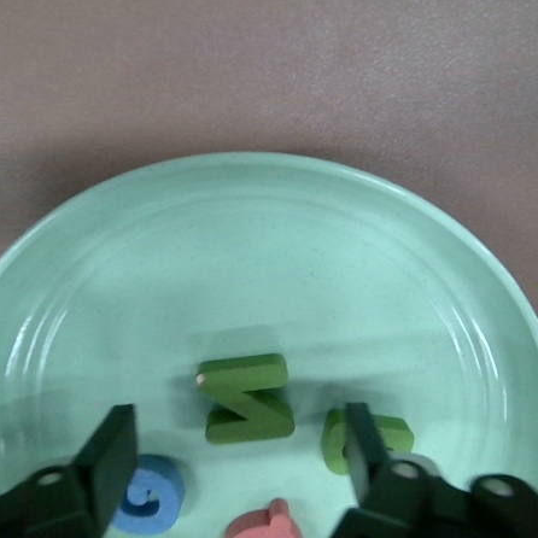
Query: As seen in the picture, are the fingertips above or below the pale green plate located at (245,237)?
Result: below
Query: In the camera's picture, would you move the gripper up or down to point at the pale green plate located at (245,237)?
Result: up
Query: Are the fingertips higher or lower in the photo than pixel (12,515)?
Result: higher
